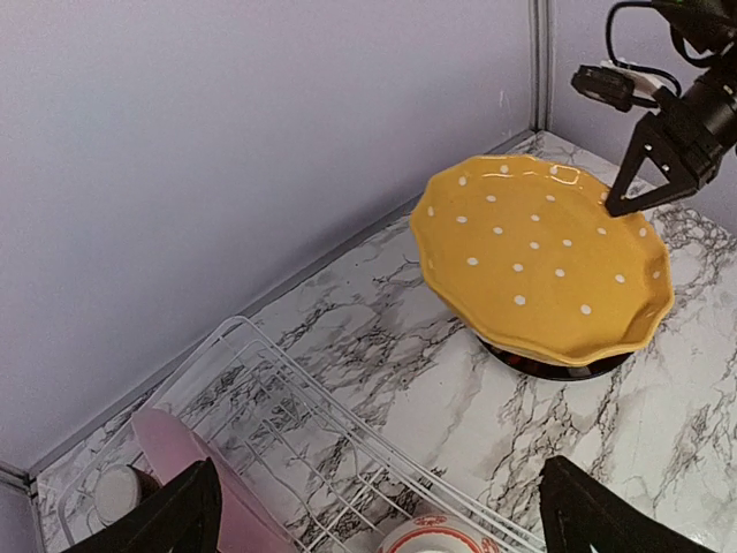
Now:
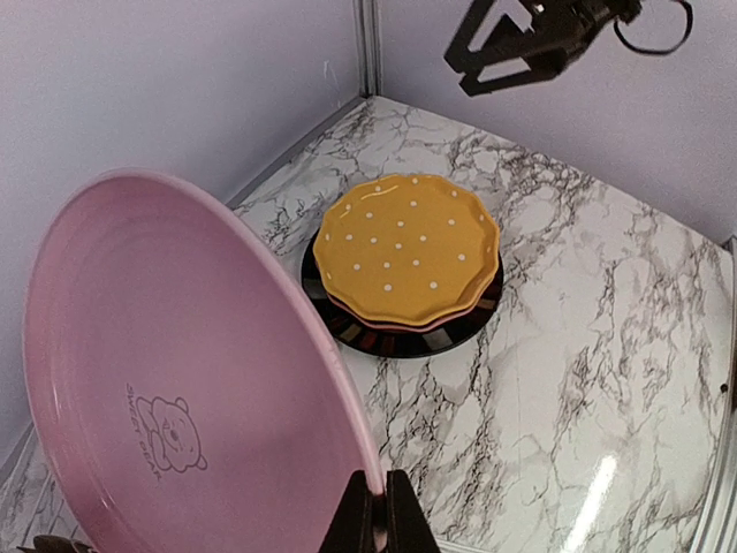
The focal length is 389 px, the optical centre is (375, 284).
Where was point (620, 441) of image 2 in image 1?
[719, 504]
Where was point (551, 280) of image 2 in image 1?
[687, 334]
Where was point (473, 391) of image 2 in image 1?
[599, 423]
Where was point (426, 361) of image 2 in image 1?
[562, 386]
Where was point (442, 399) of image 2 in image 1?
[569, 425]
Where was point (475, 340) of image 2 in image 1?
[609, 376]
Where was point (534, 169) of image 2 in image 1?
[686, 225]
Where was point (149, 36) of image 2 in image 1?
[348, 42]
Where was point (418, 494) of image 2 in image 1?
[526, 509]
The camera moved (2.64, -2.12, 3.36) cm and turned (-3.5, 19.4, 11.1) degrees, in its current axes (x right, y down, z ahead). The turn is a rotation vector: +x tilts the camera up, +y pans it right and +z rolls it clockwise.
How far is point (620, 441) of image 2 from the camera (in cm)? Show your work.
Match in image 1: (719, 504)
Lens distortion: too large to triangulate
Estimated depth ≈ 32.2 cm
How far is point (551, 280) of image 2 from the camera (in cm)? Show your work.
Match in image 1: (687, 334)
Lens distortion: too large to triangulate
Estimated depth ≈ 43.3 cm
